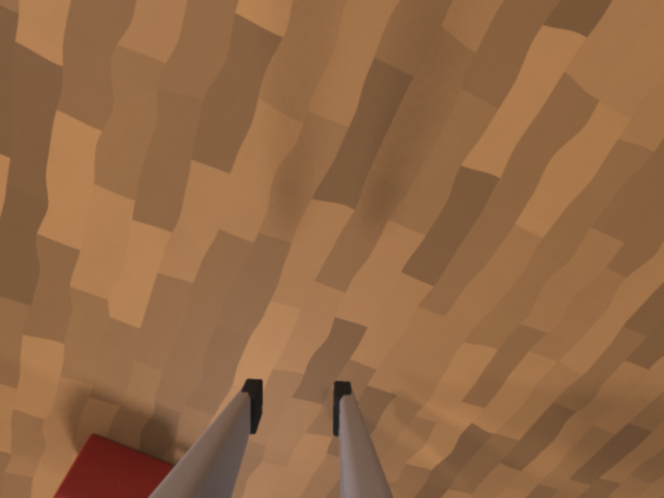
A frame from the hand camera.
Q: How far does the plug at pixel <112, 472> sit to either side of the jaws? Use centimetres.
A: Probably 9.9 cm to the left.
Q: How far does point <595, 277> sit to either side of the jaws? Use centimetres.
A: Probably 13.1 cm to the right.
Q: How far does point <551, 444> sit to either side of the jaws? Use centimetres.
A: Probably 13.7 cm to the right.
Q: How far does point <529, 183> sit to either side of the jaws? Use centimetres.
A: Probably 9.2 cm to the right.
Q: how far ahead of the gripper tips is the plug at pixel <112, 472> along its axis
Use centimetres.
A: 5.0 cm from the fingertips.
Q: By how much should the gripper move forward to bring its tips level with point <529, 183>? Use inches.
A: 0.8 in from the fingertips.
